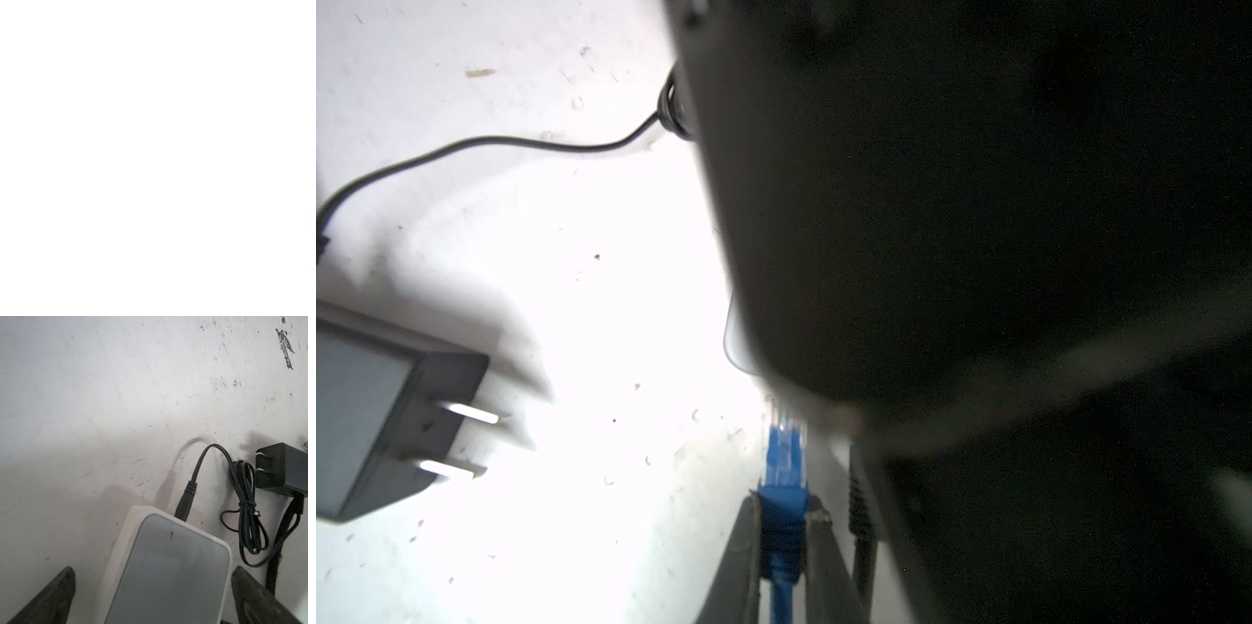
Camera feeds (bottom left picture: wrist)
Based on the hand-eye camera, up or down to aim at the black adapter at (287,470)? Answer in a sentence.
Shift up, then it points at the black adapter at (287,470).
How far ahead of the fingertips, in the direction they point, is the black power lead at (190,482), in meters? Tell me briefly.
Roughly 0.051 m.
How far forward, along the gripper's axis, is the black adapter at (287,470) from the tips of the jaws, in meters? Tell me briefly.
Around 0.065 m forward.
